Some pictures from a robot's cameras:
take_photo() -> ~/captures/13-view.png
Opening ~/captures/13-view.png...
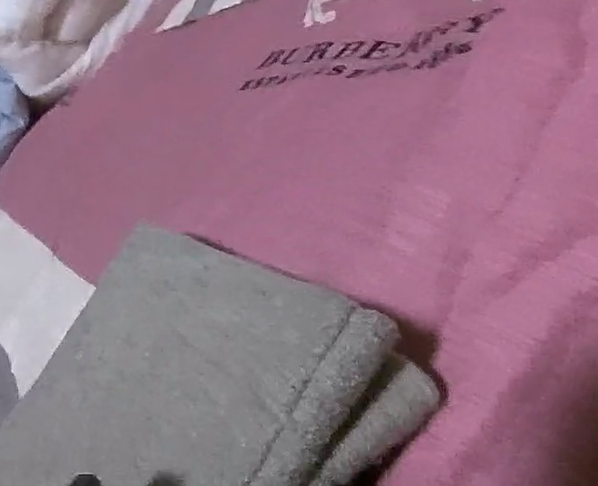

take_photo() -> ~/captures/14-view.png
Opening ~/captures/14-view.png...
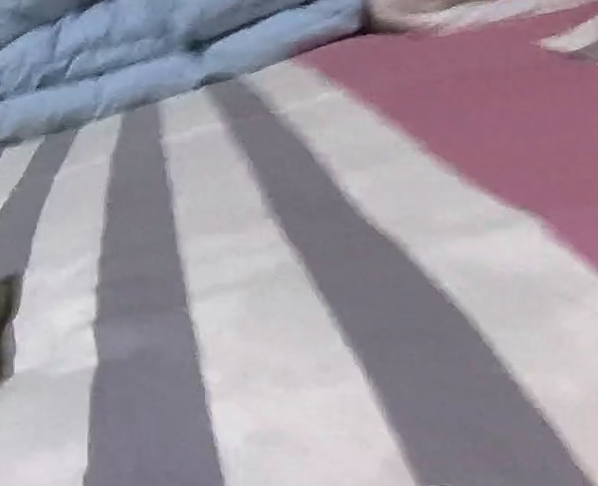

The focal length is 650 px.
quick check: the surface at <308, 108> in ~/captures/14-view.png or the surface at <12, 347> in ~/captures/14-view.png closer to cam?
surface at <12, 347> in ~/captures/14-view.png
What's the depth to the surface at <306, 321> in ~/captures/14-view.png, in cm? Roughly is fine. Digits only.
26
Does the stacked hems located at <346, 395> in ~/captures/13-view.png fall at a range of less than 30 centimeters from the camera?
Yep
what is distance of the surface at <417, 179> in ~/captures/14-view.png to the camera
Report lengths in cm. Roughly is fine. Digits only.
38
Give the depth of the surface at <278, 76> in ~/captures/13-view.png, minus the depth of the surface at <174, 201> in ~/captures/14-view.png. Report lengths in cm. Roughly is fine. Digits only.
-10
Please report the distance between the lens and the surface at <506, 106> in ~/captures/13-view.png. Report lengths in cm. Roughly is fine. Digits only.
18
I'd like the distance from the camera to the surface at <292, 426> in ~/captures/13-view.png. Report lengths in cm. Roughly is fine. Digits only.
13
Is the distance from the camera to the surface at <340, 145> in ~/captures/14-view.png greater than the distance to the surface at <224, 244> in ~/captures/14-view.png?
Yep
